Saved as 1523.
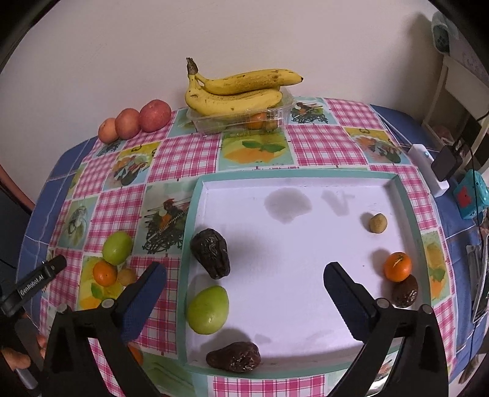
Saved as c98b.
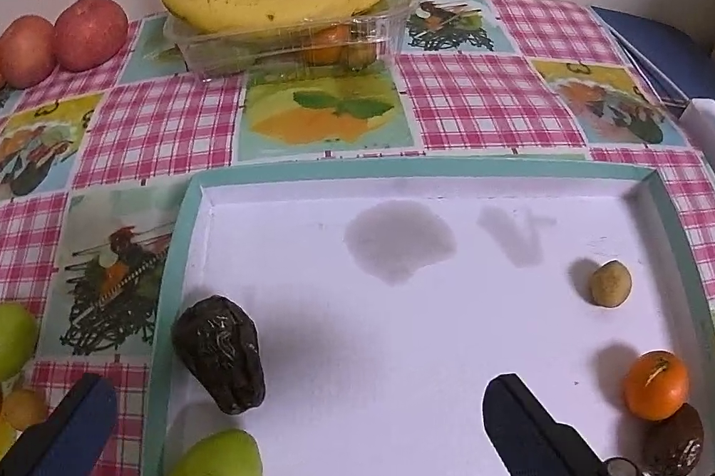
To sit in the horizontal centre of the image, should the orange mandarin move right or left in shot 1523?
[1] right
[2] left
2
